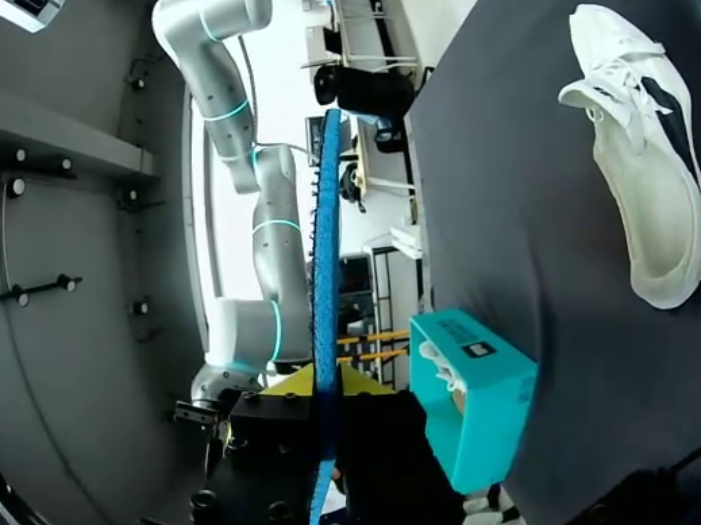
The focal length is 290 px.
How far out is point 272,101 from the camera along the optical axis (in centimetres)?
296.4

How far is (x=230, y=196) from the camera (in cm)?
306.6

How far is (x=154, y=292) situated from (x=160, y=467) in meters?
2.130

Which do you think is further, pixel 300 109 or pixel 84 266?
pixel 300 109

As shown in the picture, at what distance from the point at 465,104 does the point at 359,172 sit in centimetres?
213.0

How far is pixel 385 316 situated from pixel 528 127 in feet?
10.104

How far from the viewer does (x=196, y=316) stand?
2.793 meters

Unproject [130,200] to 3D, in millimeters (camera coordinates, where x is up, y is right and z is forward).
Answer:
(686, -2430, 2423)

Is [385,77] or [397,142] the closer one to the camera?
[385,77]

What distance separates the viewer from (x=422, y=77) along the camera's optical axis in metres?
2.325

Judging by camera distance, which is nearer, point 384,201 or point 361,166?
point 361,166

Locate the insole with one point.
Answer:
(327, 265)

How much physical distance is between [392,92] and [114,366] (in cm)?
348.4

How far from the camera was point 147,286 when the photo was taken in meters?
2.684

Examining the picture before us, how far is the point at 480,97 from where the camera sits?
456 mm

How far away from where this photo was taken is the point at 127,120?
2.222m

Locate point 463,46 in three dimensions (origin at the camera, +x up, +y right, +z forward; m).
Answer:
(0.451, 0.251, 0.440)

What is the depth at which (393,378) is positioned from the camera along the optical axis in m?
3.360
